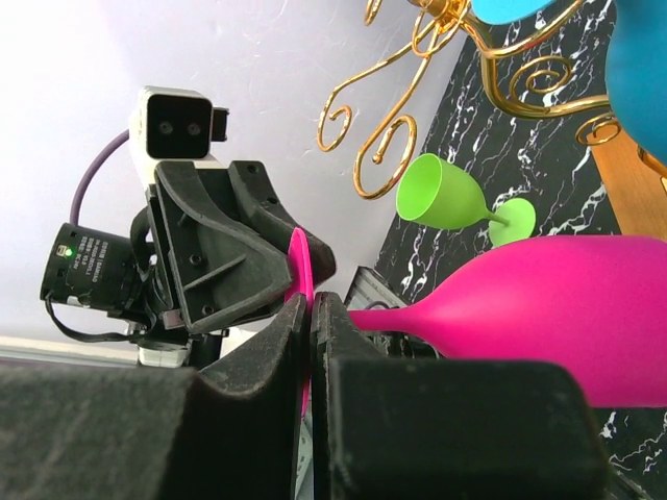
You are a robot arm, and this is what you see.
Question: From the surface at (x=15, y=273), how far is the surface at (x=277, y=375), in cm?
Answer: 78.5 centimeters

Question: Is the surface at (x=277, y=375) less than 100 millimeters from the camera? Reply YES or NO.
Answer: YES

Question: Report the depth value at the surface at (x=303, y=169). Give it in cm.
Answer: 76.3 centimeters

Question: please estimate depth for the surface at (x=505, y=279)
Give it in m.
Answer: 0.145 meters

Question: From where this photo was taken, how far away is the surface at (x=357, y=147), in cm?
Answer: 78.3 centimeters

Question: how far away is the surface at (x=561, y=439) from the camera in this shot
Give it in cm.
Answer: 3.0 centimeters

